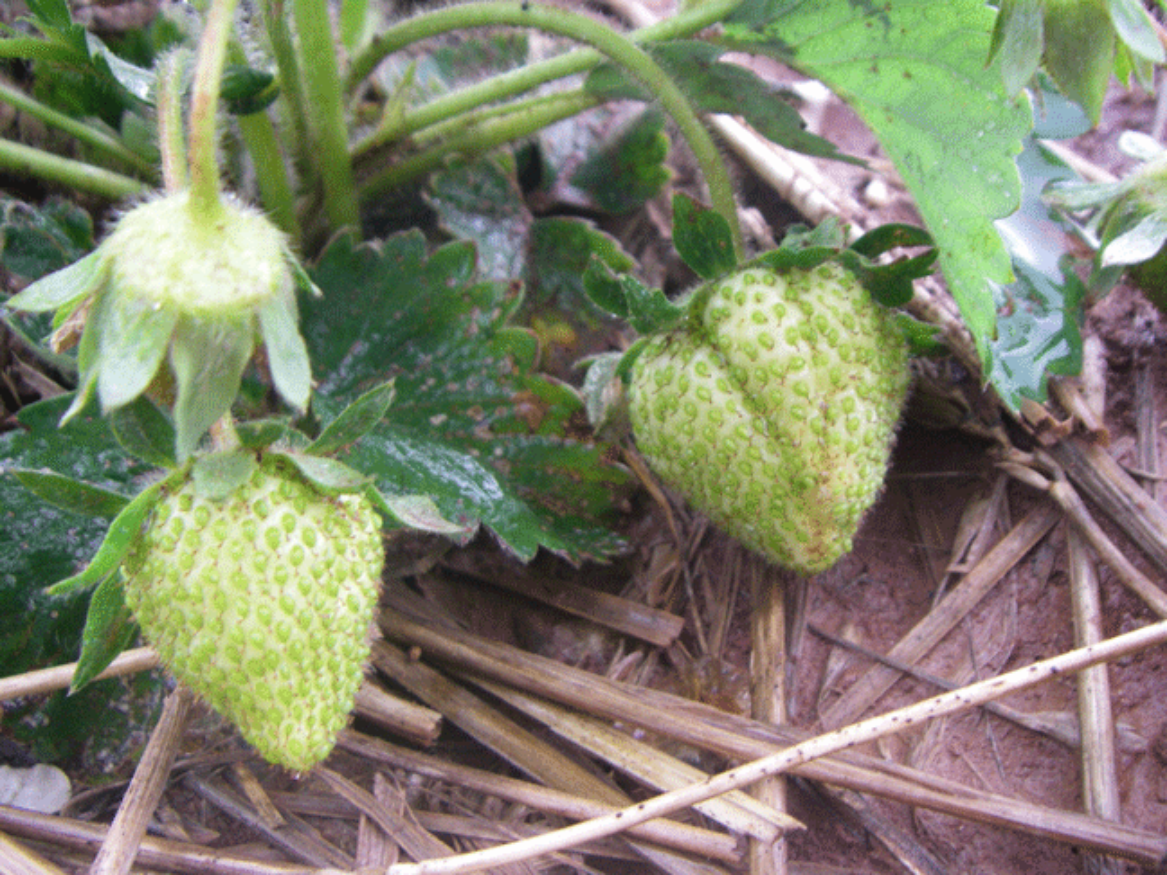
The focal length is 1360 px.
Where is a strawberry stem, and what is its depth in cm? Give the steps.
Pixel: (171, 123)
Edges: (170, 54), (173, 191)
Span in the image = sqrt((173 - 170)^2 + (191 - 54)^2) = 137 px
True span ≈ 1.2 cm
Distance = focal length * true span / span in the image = 1360 * 1.2 / 137 = 11.9 cm
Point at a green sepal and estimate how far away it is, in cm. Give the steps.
Pixel: (206, 377)
Edges: (182, 460), (220, 323)
Span in the image = sqrt((220 - 182)^2 + (460 - 323)^2) = 142 px
True span ≈ 1.1 cm
Distance = focal length * true span / span in the image = 1360 * 1.1 / 142 = 10.5 cm
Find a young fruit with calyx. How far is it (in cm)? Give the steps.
Pixel: (251, 575)
Edges: (81, 654), (431, 503)
Span in the image = sqrt((431 - 81)^2 + (654 - 503)^2) = 381 px
True span ≈ 3.1 cm
Distance = focal length * true span / span in the image = 1360 * 3.1 / 381 = 11.1 cm
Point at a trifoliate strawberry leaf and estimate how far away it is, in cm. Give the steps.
Pixel: (456, 395)
Edges: (330, 247), (593, 553)
Span in the image = sqrt((593 - 330)^2 + (553 - 247)^2) = 403 px
True span ≈ 4.4 cm
Distance = focal length * true span / span in the image = 1360 * 4.4 / 403 = 14.8 cm
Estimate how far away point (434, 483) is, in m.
0.142
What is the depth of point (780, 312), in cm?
12.3
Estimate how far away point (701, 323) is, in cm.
12.8
